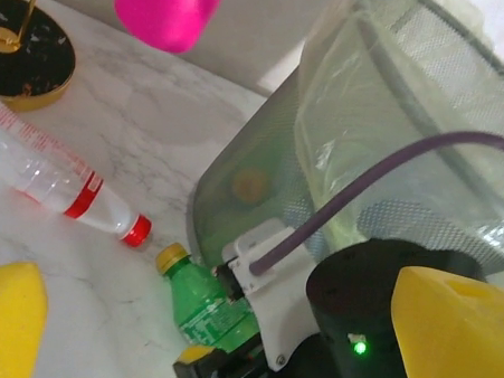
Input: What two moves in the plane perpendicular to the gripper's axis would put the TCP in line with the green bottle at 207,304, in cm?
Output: Left: 1.1 cm, then down: 22.7 cm
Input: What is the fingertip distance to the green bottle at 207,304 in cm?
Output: About 29.8 cm
